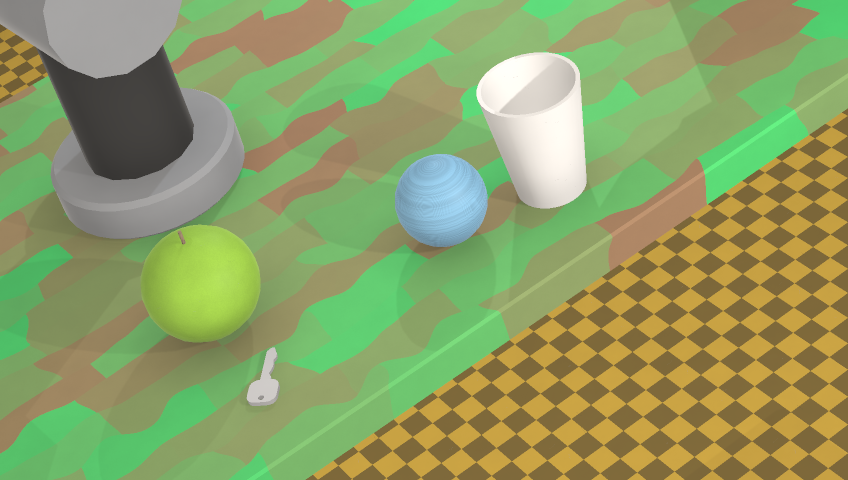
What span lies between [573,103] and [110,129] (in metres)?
0.34

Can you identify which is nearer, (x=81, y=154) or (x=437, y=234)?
(x=437, y=234)

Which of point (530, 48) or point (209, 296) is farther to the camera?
point (530, 48)

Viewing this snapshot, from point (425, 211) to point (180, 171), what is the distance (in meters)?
0.22

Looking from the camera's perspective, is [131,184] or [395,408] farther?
[131,184]

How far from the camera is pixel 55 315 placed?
1334 millimetres

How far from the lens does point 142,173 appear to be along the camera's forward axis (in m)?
1.37

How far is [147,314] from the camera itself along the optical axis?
4.304ft

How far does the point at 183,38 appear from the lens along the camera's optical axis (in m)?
1.57

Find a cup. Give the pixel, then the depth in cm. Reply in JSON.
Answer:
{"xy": [540, 137], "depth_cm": 124.8}

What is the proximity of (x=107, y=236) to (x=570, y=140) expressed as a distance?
0.36m

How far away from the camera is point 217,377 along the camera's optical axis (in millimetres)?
1247

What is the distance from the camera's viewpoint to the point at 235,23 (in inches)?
61.71

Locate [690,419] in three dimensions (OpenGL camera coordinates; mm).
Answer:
(333, -224, -2338)

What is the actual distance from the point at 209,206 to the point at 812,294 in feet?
4.16

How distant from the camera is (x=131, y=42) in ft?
4.24

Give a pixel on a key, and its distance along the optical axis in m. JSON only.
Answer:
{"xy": [265, 383], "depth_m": 1.228}

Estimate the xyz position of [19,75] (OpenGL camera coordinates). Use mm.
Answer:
(-711, 289, -3289)

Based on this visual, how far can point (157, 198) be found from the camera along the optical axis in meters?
1.35
